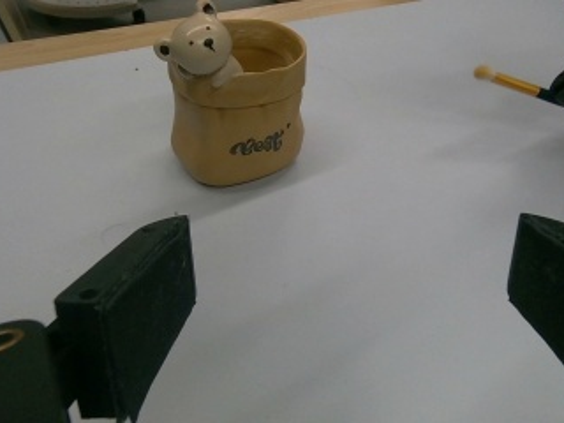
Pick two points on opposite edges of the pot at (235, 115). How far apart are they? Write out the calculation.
Actual size: about 7.2 cm
Edges: (173, 93), (302, 93)
Apparent size = 302 - 173 = 129 px
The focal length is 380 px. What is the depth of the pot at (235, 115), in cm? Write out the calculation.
Depth = focal length * actual size / apparent size = 380 * 7.2 / 129 = 21.2 cm
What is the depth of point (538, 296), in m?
0.085
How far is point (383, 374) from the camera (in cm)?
17.8
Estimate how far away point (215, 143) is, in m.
0.219
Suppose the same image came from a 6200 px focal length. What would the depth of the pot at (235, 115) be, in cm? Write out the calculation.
Depth = focal length * actual size / apparent size = 6200 * 7.2 / 129 = 346.0 cm
